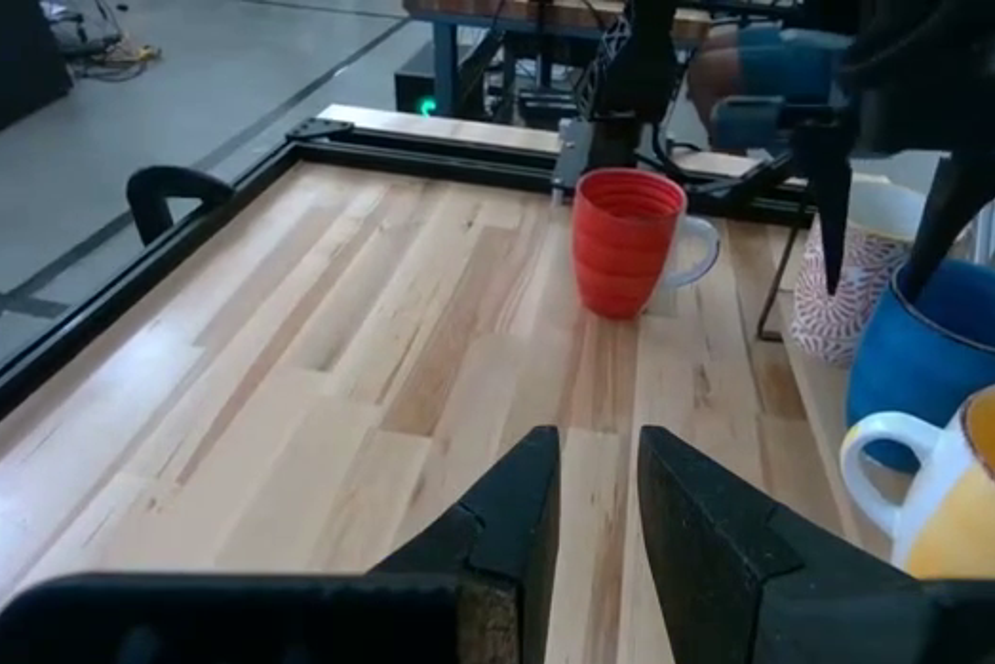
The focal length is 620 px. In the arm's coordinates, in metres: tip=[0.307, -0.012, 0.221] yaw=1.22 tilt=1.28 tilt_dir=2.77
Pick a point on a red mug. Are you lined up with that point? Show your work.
Red mug: at (615, 248)
Spot straight below the gripper: below the picture
Gap right in the picture: about 0.049 m
Gap up in the picture: about 0.343 m
Picture right, in the arm's axes = (cos(yaw), sin(yaw)) = (cos(1.22), sin(1.22)) = (0.344, 0.939)
Picture up, in the arm's axes = (-sin(yaw), cos(yaw)) = (-0.939, 0.344)
Move = gap right * picture right + gap up * picture up = 0.049 * (0.344, 0.939) + 0.343 * (-0.939, 0.344) = (-0.305, 0.164) m
New position = tip + move = (0.307, -0.012) + (-0.305, 0.164) = (0.002, 0.152) m
Distance to move = sqrt((-0.305)^2 + 0.164^2) = 0.346 m
Lined up (within 0.02 m)? 0.346 >= 0.02, so no
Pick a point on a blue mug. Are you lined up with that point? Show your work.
Blue mug: at (929, 370)
Spot straight below the gripper: below the picture
Gap right in the picture: about 0.185 m
Gap up in the picture: about 0.160 m
Picture right, in the arm's axes = (cos(yaw), sin(yaw)) = (cos(1.22), sin(1.22)) = (0.344, 0.939)
Picture up, in the arm's axes = (-sin(yaw), cos(yaw)) = (-0.939, 0.344)
Move = gap right * picture right + gap up * picture up = 0.185 * (0.344, 0.939) + 0.160 * (-0.939, 0.344) = (-0.087, 0.229) m
New position = tip + move = (0.307, -0.012) + (-0.087, 0.229) = (0.220, 0.217) m
Distance to move = sqrt((-0.087)^2 + 0.229^2) = 0.245 m
Lined up (within 0.02 m)? 0.245 >= 0.02, so no
